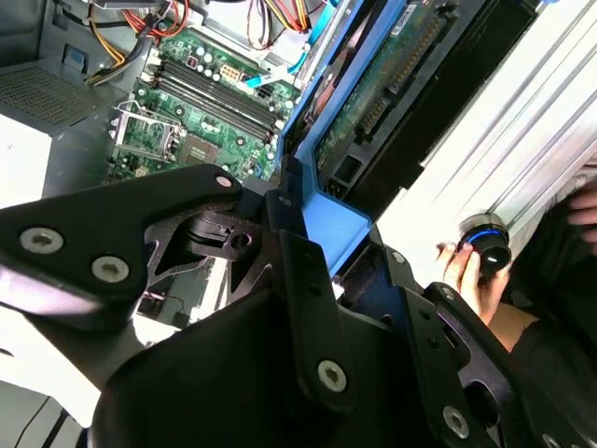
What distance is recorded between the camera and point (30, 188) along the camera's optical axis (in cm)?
30.7

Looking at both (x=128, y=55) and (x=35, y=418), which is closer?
(x=128, y=55)

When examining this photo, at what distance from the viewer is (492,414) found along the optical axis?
9.3 centimetres

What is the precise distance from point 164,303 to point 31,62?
278 mm

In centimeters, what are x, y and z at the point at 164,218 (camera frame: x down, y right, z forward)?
(-0.1, -3.1, 8.6)

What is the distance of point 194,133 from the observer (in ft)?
1.398

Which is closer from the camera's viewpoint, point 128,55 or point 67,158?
point 67,158

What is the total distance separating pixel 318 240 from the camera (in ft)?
0.433

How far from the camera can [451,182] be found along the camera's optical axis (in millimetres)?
476

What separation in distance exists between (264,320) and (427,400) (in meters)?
0.036

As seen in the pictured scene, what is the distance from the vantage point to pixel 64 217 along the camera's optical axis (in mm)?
72

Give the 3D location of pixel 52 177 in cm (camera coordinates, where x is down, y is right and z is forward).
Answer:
(-3.9, -21.3, 31.8)

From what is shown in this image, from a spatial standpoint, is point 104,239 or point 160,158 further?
point 160,158

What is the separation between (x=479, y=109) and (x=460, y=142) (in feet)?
0.138

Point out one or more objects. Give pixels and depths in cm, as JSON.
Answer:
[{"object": "disk", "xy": [373, 103], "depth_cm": 12.4}]

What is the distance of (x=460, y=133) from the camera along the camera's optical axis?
443mm

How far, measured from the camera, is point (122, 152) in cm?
43.9

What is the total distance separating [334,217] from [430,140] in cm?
4.0
